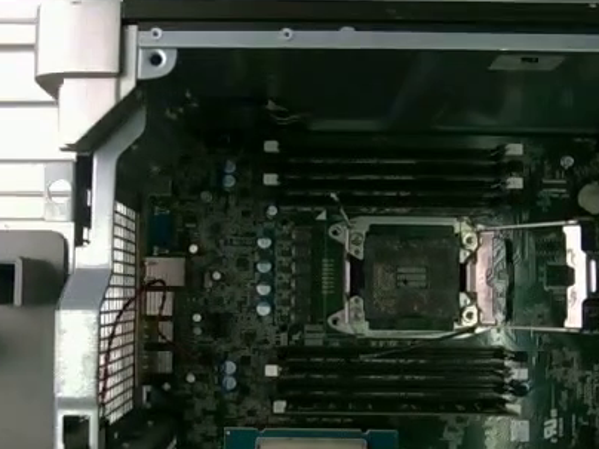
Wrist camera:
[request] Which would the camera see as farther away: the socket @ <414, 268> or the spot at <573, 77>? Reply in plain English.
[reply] The socket @ <414, 268> is deeper.
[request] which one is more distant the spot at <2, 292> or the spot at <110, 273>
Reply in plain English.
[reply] the spot at <2, 292>
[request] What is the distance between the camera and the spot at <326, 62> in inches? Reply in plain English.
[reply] 10.5in or so.
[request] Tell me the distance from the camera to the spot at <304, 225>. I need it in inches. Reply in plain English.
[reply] About 14.5in from the camera.
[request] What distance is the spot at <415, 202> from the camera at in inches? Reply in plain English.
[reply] It's about 14.7in away.
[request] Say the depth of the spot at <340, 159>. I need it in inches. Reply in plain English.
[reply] Depth: 14.7in.
